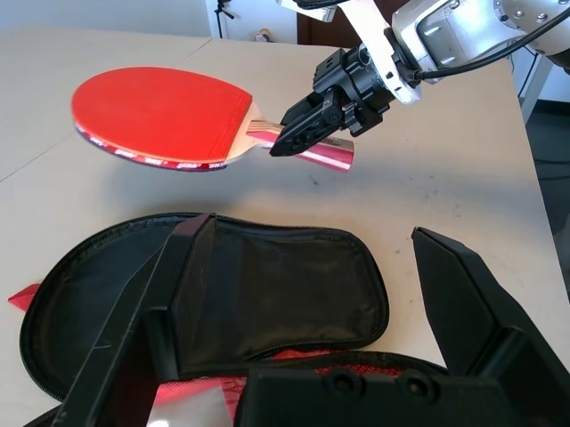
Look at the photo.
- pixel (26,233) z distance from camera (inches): 13.3
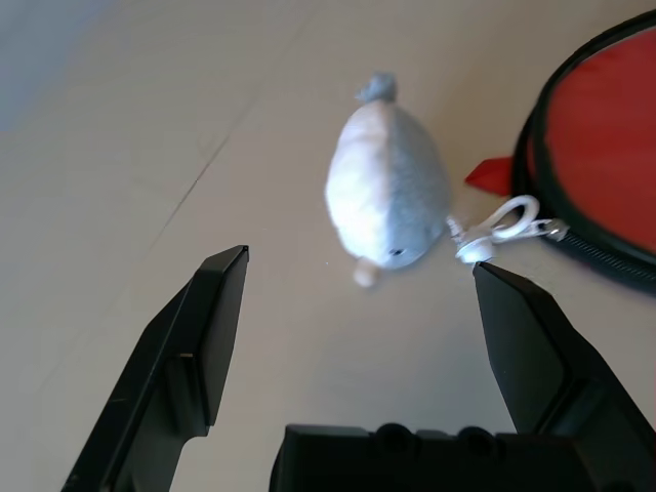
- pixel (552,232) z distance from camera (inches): 7.9
